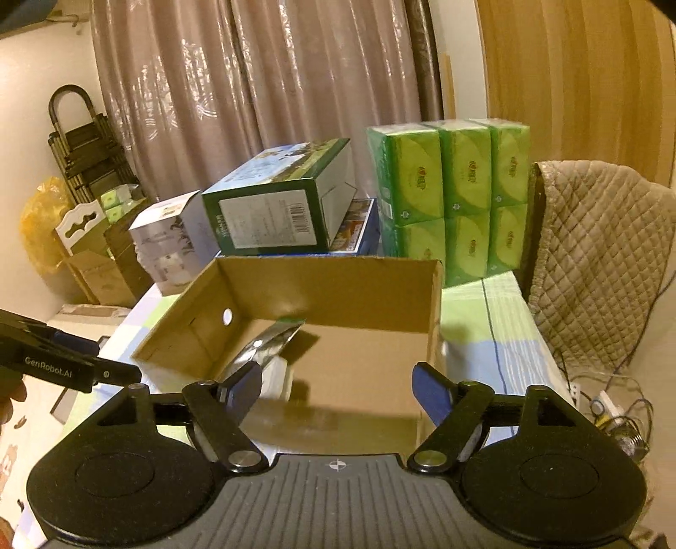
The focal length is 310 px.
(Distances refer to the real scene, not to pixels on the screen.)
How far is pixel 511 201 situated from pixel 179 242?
1.986 feet

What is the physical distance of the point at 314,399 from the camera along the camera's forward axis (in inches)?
15.29

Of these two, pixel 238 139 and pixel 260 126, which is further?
pixel 238 139

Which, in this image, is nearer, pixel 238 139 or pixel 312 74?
pixel 312 74

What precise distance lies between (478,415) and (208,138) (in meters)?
1.736

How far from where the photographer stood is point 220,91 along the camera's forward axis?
1.251 m

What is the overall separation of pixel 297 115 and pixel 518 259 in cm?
120.1

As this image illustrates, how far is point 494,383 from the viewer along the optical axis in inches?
13.95

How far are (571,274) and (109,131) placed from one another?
2.384m

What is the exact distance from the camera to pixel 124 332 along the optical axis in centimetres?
56.1

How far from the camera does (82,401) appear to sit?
42.1 cm

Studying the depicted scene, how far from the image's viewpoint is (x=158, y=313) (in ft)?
1.957

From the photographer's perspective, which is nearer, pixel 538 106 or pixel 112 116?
pixel 538 106

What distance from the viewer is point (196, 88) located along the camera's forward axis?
1.235 metres

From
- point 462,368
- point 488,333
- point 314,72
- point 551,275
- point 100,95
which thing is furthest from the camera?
point 100,95

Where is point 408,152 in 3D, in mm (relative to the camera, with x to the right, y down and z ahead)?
(94, -184, 381)

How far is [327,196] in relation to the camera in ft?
1.553

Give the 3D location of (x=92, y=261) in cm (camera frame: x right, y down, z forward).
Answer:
(-102.2, -12.8, 102.7)

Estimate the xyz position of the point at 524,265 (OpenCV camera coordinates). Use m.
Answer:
(0.378, -0.054, 0.557)

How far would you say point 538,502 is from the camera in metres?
0.038

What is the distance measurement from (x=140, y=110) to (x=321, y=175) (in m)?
1.678

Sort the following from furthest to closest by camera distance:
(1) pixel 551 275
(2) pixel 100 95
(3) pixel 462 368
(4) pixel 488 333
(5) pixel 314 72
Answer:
(2) pixel 100 95 → (5) pixel 314 72 → (1) pixel 551 275 → (4) pixel 488 333 → (3) pixel 462 368

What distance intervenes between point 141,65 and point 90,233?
38.57 inches
